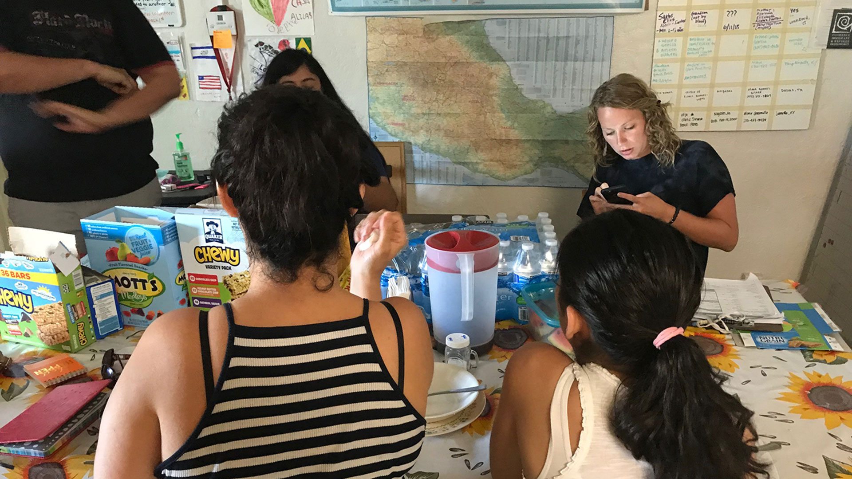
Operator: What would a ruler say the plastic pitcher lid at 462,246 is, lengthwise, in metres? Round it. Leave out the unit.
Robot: 0.15
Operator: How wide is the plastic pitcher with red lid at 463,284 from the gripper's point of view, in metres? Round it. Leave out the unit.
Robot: 0.14
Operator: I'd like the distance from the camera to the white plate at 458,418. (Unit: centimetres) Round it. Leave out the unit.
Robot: 121
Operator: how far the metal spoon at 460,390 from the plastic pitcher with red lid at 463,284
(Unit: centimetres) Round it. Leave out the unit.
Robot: 20
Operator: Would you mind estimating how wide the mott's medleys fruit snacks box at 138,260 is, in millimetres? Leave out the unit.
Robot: 179
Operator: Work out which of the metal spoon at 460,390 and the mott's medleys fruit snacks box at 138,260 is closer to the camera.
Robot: metal spoon
